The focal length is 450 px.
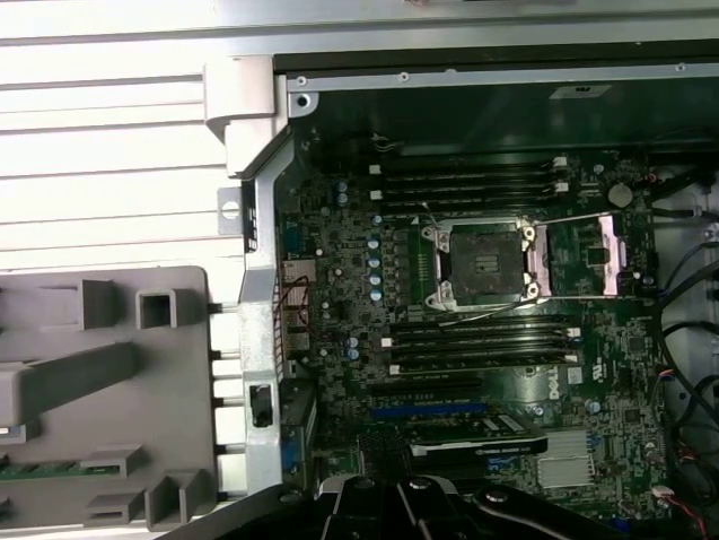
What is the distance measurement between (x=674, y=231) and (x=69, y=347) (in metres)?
0.523

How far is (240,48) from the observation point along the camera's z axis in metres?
0.390

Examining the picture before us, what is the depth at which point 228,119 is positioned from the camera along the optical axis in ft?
0.711

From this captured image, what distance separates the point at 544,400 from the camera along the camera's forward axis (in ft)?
1.189

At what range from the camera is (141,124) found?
0.384 m

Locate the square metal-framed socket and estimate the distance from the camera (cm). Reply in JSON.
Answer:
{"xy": [485, 264], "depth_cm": 36.3}

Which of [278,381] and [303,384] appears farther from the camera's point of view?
[303,384]

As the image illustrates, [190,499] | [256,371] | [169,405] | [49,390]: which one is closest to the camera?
[256,371]

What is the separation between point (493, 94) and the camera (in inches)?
9.31

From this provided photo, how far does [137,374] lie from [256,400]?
212 mm

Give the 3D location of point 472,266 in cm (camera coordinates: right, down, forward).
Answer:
(9.1, -0.3, 36.2)

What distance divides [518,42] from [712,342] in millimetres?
310

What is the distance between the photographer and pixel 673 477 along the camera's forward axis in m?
0.361

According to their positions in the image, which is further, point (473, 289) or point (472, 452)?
point (473, 289)

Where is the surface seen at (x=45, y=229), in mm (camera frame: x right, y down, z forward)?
(-269, -34, 378)

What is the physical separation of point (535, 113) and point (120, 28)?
35.5 cm

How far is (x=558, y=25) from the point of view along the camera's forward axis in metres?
0.400

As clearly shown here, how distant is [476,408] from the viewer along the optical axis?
1.152 ft
